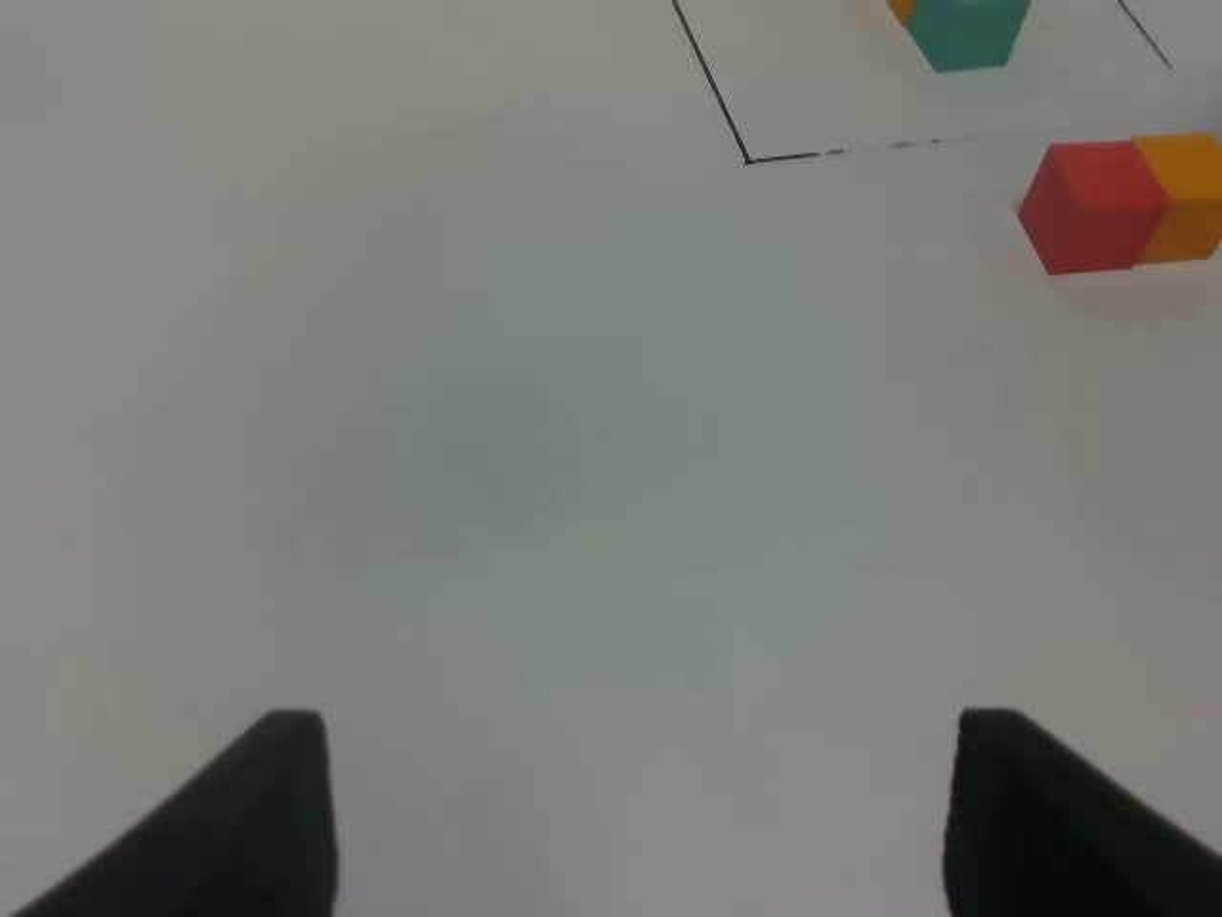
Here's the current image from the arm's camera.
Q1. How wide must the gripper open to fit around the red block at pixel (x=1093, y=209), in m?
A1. 0.060 meters

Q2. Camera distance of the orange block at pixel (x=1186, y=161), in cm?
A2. 48.4 centimeters

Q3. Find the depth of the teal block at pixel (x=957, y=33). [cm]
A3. 55.9 centimeters

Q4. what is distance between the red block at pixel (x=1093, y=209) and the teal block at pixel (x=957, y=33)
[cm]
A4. 14.2 centimeters

